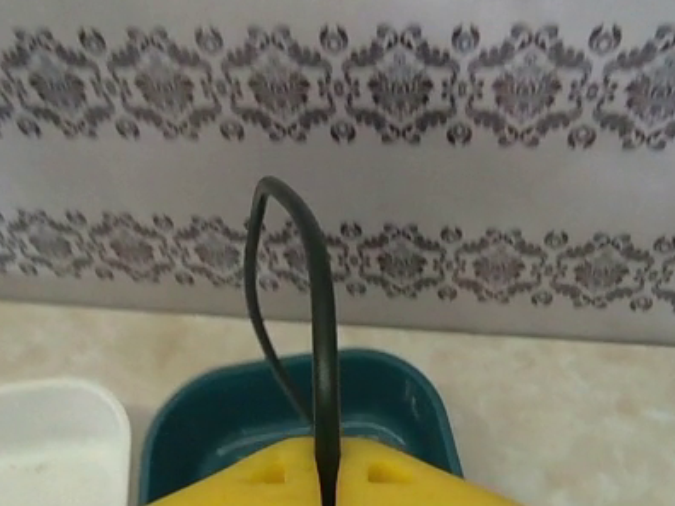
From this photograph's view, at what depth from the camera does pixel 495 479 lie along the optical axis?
40.4cm

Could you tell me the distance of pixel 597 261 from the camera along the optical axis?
399 mm

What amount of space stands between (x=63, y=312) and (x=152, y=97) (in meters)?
0.233

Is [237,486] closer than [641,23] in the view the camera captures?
Yes

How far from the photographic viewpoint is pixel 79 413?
40.6 centimetres

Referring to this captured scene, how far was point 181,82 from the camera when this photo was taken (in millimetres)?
333

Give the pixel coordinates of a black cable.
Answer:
(321, 302)

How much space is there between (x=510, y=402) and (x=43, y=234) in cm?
32.7

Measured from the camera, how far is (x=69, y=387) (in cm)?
39.0

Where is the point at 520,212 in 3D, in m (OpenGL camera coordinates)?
(0.102, 0.023, -0.375)

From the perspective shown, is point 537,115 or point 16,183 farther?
point 16,183

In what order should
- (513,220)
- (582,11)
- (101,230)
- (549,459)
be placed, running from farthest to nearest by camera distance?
(101,230) > (549,459) > (513,220) > (582,11)

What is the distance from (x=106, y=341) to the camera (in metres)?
0.485

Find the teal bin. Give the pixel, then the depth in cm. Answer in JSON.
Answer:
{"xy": [416, 391], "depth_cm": 37.8}

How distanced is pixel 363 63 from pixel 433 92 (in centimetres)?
3.7

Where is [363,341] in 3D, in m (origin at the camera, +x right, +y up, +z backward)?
(0.018, -0.061, -0.470)

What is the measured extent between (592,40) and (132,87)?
222mm

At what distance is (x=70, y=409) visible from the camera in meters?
0.404

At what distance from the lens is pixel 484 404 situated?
0.433m
